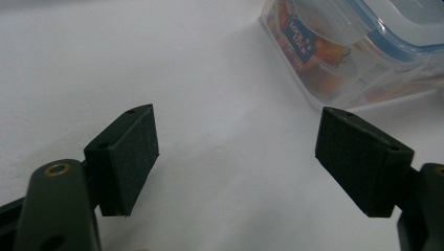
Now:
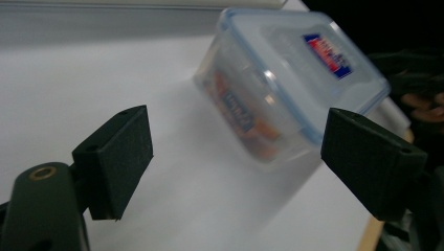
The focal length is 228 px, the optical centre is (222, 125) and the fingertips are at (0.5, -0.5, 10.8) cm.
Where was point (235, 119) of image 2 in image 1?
[295, 50]
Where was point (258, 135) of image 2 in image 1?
[319, 62]
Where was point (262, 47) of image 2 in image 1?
out of view
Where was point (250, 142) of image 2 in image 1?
[310, 75]
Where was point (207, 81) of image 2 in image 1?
[271, 15]
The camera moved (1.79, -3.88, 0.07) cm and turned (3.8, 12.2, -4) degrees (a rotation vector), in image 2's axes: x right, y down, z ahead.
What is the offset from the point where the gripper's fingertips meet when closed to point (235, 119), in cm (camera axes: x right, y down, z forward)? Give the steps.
Same point in image 1: (295, 50)
Lens distortion: small
Without the rotation = (295, 50) rotated by (-3.8, -12.2, 4) degrees = (248, 73)
Parallax in y = 73 − 119 = -46 px
Pixels from centre = 73 − 125 = -52 px
Depth = (focal length × move down − pixels from centre × move ahead) / parallax = (228 × (-3.88) − (-52) × 0.07) / (-46) = (-884.64 − (-3.64)) / (-46) = -881 / (-46) = 19.2 cm
Right of the camera = (x − centre x) × depth / focal length = (235 − 222) × 19.2 / 228 = 1.1 cm
Down from the camera = (y − centre y) × depth / focal length = (119 − 125) × 19.2 / 228 = -0.5 cm
Offset = (right, down, depth) − fingertips = (1.1, -0.5, 19.2) − (0.5, -0.5, 10.8) = (0.6, 0.0, 8.4) cm
Between the fingers? no
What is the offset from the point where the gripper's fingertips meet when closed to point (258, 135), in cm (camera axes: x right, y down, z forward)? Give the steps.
Same point in image 1: (319, 62)
Lens distortion: small
Without the rotation = (319, 62) rotated by (-3.8, -12.2, 4) degrees = (268, 86)
Parallax in y = 86 − 135 = -49 px
Pixels from centre = 86 − 125 = -39 px
Depth = (focal length × move down − pixels from centre × move ahead) / parallax = (228 × (-3.88) − (-39) × 0.07) / (-49) = (-884.64 − (-2.73)) / (-49) = -881.91 / (-49) = 18.0 cm
Right of the camera = (x − centre x) × depth / focal length = (258 − 222) × 18.0 / 228 = 2.8 cm
Down from the camera = (y − centre y) × depth / focal length = (135 − 125) × 18.0 / 228 = 0.8 cm
Offset = (right, down, depth) − fingertips = (2.8, 0.8, 18.0) − (0.5, -0.5, 10.8) = (2.3, 1.3, 7.2) cm
Between the fingers? no
